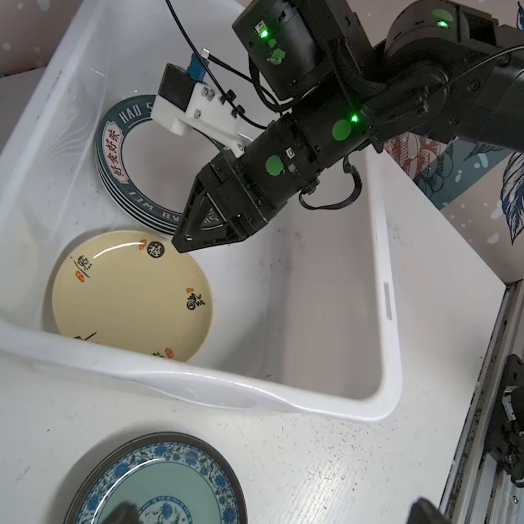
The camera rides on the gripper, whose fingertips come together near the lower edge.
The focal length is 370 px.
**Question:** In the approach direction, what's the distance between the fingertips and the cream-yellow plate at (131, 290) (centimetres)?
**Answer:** About 28.7 centimetres.

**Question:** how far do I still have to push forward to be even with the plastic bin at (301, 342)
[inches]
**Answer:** About 12.0 inches.

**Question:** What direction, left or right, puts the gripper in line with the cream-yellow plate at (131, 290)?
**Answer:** Left.

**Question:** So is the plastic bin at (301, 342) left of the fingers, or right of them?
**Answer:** Right.

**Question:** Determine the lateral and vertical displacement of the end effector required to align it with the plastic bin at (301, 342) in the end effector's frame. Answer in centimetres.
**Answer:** Right by 3.9 centimetres / down by 14.1 centimetres.

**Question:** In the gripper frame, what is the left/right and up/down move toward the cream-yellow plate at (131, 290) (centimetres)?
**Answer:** Left by 14.1 centimetres / down by 6.9 centimetres.

